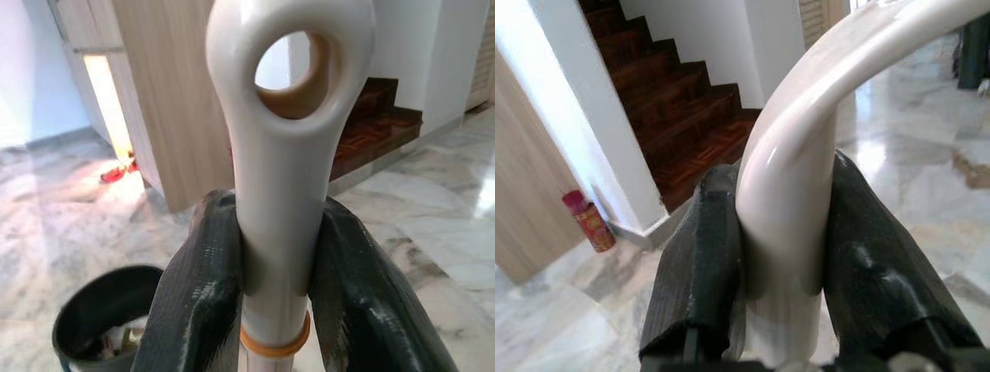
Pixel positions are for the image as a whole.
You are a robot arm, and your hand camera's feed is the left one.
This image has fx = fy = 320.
Compute the depth difference, the point at column 427, row 253 minus the point at column 237, row 225. I need it in cm.
=> 101.9 centimetres.
I want to know how far the broom handle at column 283, row 154 is from the camera. I need it in cm.
=> 6.0 centimetres.
Tell me the distance between the camera and the point at column 313, row 212. I need it in cm.
=> 7.0 centimetres.
Are the camera and the point at column 237, row 200 less than 4 centimetres apart? Write 1 for yes and 0 for no.
=> 0
Does the gap between the lens and the point at column 272, row 311 exceed 4.7 centimetres? Write 1 for yes and 0 for no.
=> 1
